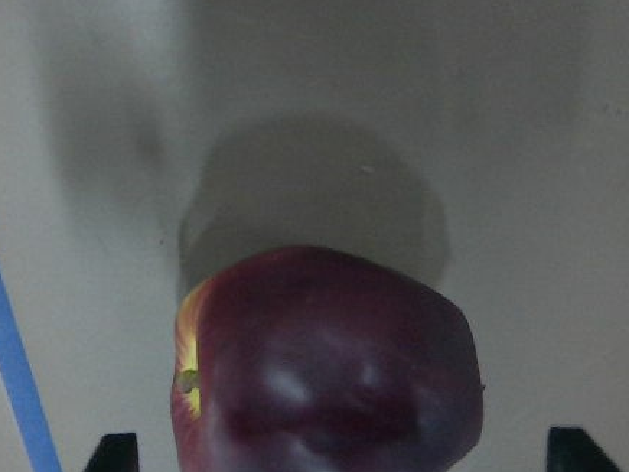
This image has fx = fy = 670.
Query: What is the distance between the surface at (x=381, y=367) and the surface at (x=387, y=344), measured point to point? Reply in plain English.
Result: I get 0.6 cm.
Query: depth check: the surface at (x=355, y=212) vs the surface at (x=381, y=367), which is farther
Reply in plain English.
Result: The surface at (x=355, y=212).
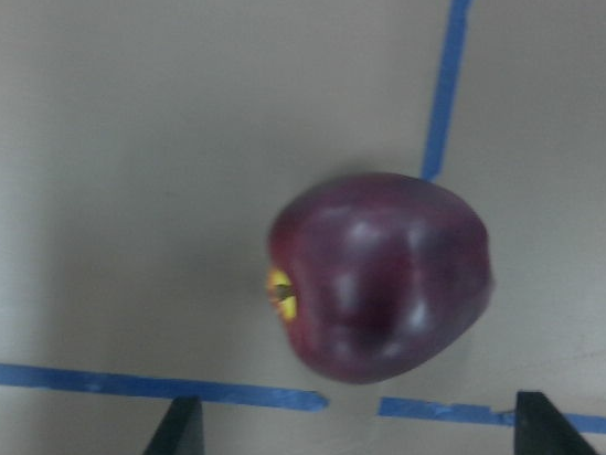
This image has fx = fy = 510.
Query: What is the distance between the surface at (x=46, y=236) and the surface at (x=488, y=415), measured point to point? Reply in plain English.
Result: I get 25.9 cm.
